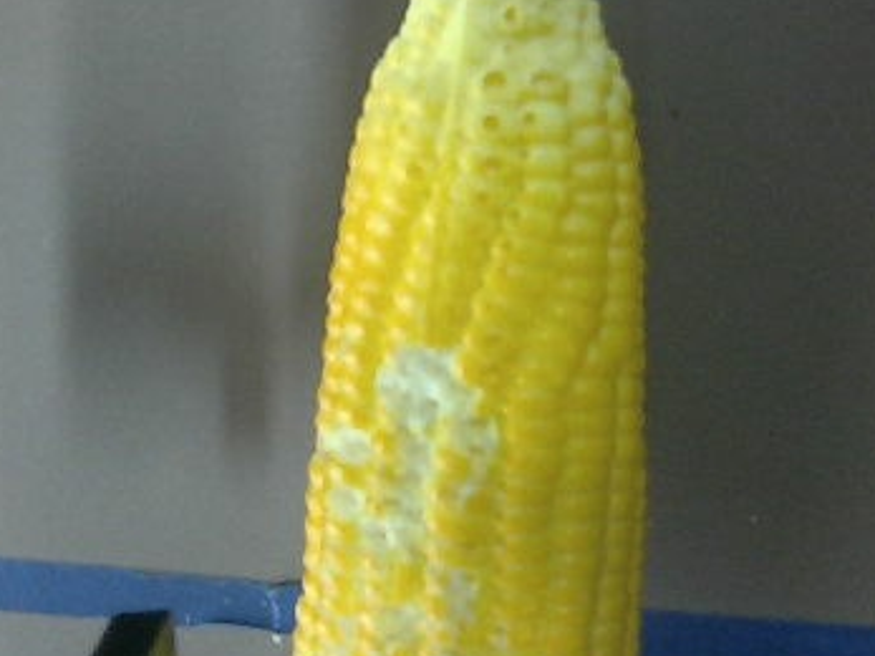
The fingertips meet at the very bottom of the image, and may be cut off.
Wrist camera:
Prompt: What is the corn at 467,616's position relative to the fingertips, in the tool frame, in cm? Number only. Count right and up and forward as positive.
Response: (-0.8, 0.4, -0.5)

